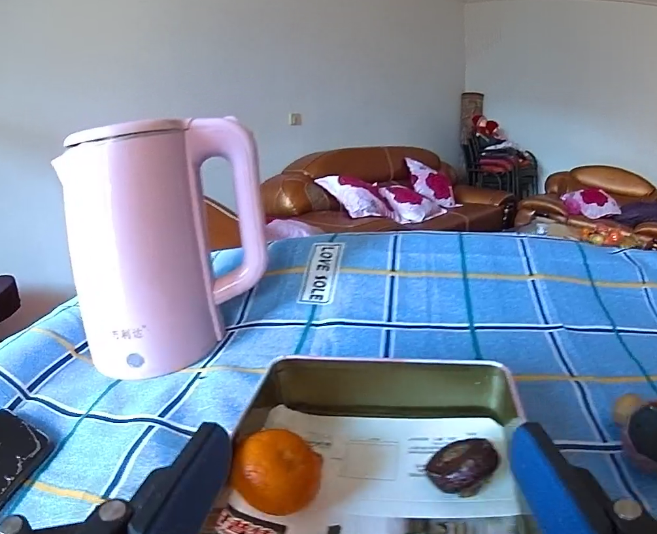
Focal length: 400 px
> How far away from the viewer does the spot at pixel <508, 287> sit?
Roughly 0.39 m from the viewpoint.
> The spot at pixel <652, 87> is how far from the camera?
2.73 m, roughly.
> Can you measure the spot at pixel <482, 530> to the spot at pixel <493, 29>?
I'd say 4.97 m.
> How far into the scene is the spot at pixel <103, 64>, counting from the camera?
1.74 m.
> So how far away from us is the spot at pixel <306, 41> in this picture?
Estimated at 2.65 m.
